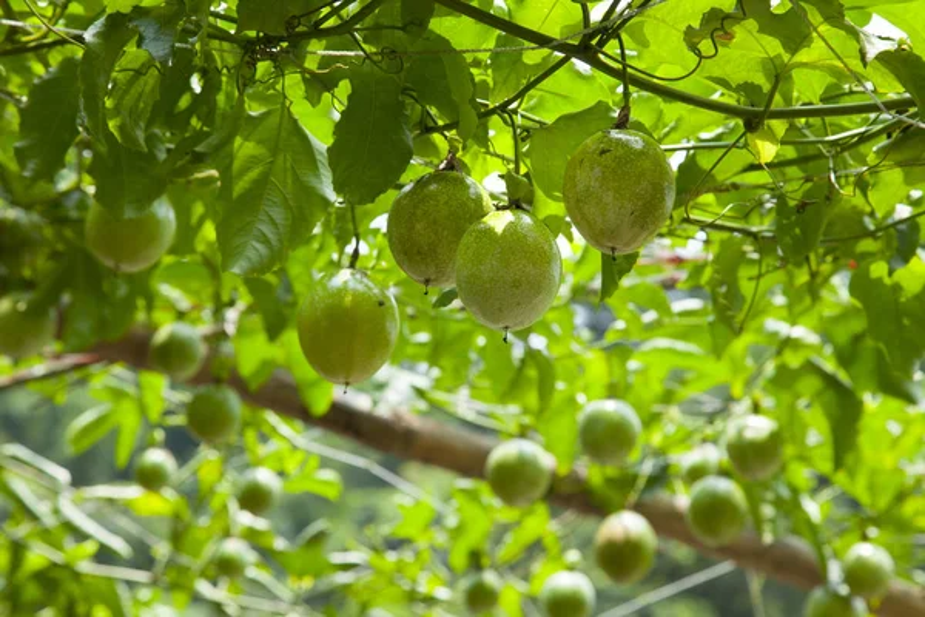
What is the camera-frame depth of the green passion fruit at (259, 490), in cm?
247.1
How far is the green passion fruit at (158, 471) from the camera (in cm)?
248.0
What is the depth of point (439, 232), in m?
0.961
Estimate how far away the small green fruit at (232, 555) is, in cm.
261.5
